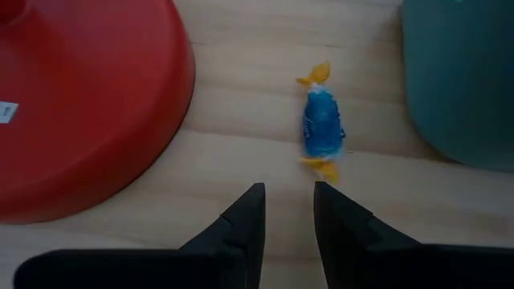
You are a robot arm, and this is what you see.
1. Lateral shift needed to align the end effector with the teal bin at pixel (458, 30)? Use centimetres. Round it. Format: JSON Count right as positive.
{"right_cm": 6}
